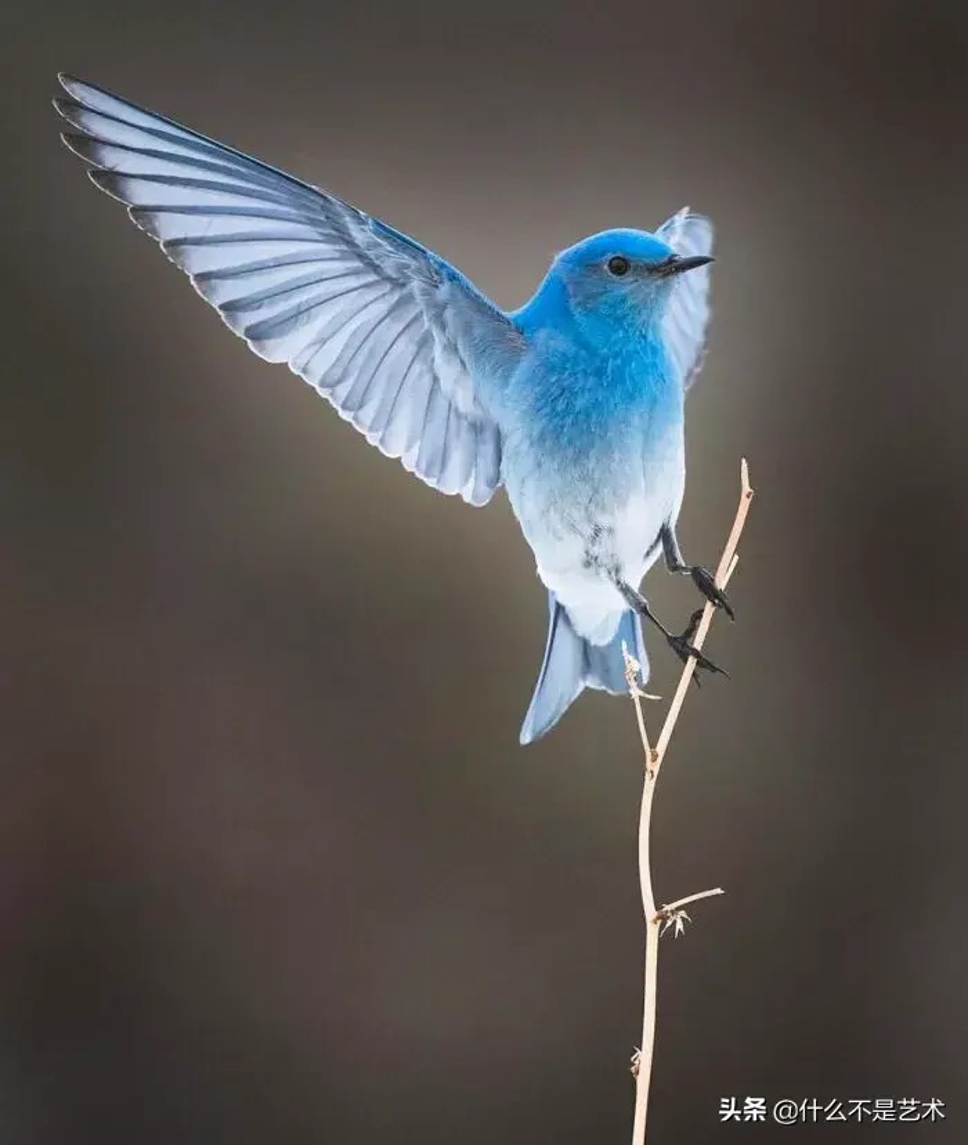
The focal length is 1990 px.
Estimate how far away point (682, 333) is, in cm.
77.2
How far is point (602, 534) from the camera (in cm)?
65.1
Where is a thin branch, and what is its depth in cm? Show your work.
Position in the image: (685, 902)
Opposite edges: (653, 918), (722, 888)
Apparent span = √((722 - 653)² + (918 - 888)²) = 75 px
True span ≈ 2.0 cm
Distance from the camera = focal length · true span / apparent span = 1990 · 2.0 / 75 = 53.1 cm
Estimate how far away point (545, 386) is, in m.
0.671
